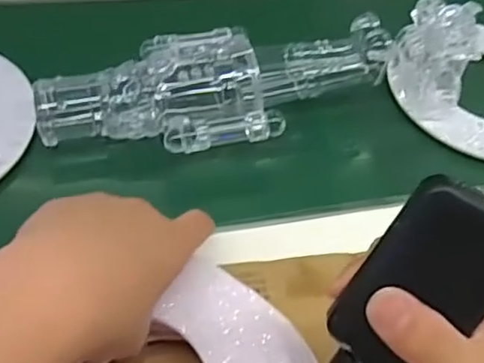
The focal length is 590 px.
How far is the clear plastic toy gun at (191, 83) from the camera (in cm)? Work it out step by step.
Endpoints: (35, 110), (386, 70)
Real size ≈ 29.8 cm
Size in the image = sqrt((386 - 35)^2 + (110 - 70)^2) = 353 px
Depth = focal length * real size / size in the image = 590 * 29.8 / 353 = 49.8 cm
